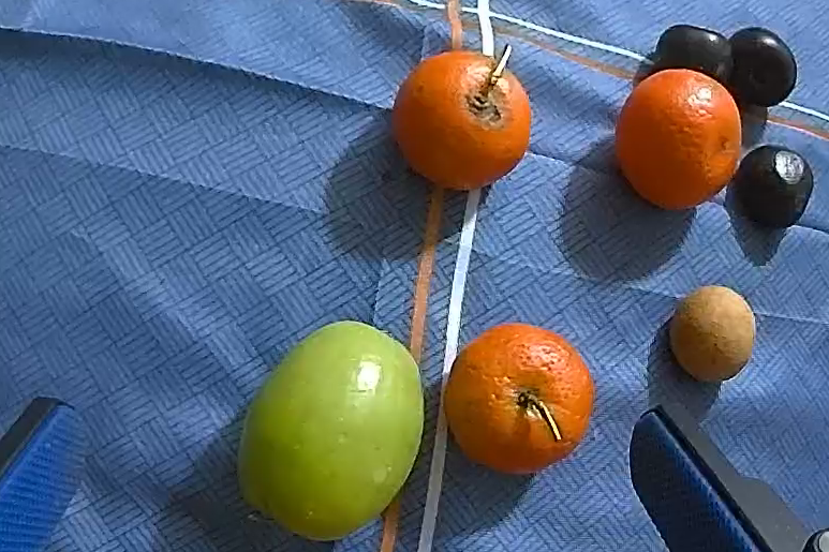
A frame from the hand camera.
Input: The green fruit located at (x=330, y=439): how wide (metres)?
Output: about 0.035 m
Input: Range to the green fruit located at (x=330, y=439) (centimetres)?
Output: about 12.0 cm
